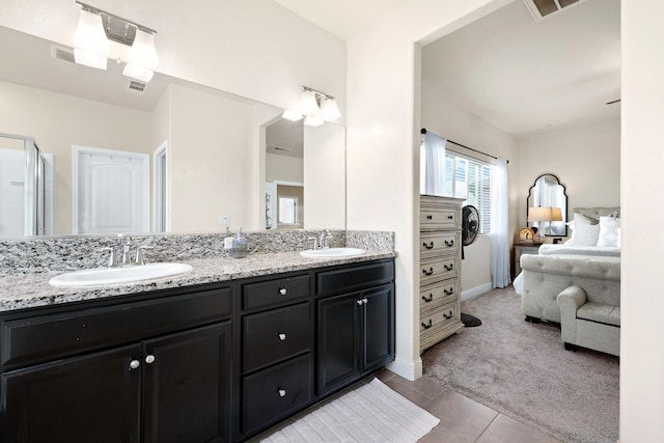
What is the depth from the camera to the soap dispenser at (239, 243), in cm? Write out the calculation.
Edge pixels: (239, 228), (239, 258)
True span parallel to the image plane ~ 19.2 cm
Apparent span = 258 - 228 = 30 px
Focal length ~ 290 px
Distance = focal length * true span / apparent span = 290 * 19.2 / 30 = 185.6 cm
